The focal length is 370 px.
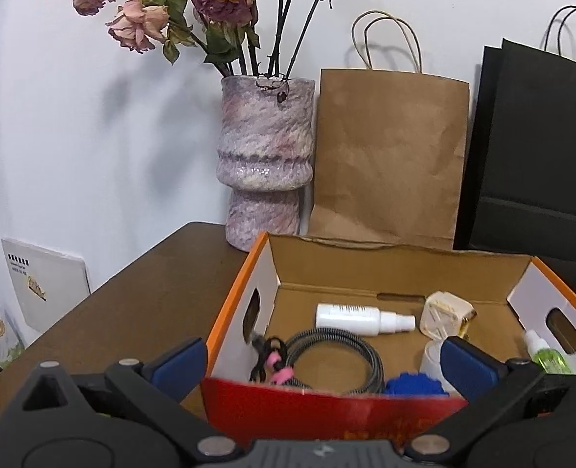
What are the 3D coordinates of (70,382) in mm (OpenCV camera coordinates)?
(-57, 37, 76)

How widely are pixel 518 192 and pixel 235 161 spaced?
0.357 m

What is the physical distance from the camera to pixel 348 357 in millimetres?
311

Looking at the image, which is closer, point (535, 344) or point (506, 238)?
point (535, 344)

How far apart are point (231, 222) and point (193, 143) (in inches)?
7.32

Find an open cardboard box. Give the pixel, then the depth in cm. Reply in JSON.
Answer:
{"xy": [572, 310], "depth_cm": 27.5}

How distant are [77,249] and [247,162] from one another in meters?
0.587

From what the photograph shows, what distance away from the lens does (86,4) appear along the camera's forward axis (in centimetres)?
38.5

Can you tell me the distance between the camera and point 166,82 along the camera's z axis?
58.1 cm

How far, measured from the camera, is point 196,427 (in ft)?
0.213

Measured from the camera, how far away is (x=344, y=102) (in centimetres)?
47.0

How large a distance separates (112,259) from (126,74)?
400 mm

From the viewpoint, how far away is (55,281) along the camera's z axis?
33.34 inches

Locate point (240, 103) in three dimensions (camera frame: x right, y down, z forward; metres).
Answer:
(-0.060, -0.160, 0.428)

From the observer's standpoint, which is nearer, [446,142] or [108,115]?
[446,142]

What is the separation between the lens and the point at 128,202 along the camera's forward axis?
0.689 m

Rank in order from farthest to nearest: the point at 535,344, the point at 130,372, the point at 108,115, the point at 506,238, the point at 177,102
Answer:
the point at 108,115
the point at 177,102
the point at 506,238
the point at 535,344
the point at 130,372

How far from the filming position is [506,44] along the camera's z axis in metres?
0.331
